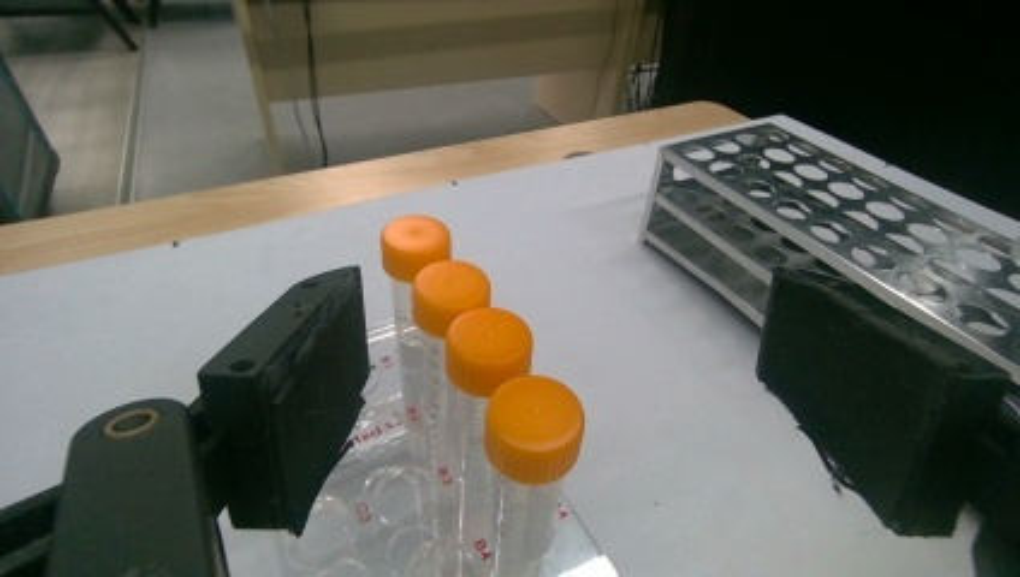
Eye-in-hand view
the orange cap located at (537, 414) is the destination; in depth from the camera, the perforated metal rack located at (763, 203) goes closer
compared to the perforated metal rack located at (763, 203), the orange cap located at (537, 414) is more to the left in this shot.
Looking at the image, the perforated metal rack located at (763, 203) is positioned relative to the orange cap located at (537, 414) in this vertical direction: up.
